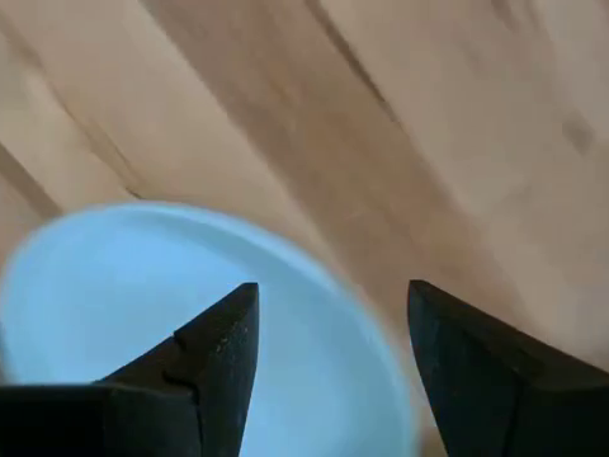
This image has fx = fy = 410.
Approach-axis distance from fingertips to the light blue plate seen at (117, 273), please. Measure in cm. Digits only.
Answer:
6.7
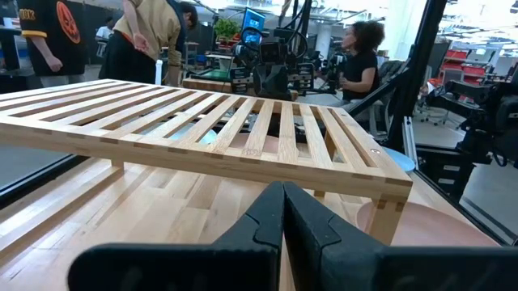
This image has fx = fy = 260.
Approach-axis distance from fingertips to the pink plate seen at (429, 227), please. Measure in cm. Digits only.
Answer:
25.7
